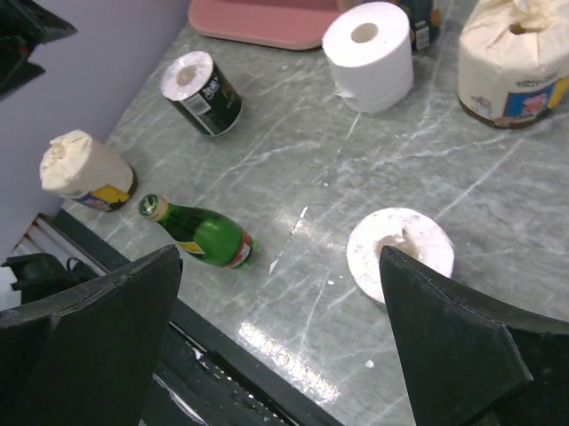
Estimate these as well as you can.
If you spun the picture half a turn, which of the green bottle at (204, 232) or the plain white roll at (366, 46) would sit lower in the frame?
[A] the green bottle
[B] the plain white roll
B
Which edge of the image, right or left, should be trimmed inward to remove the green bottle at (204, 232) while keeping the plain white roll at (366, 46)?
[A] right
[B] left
B
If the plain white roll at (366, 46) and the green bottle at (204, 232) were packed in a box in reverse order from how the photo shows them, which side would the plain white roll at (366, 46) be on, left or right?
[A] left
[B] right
A
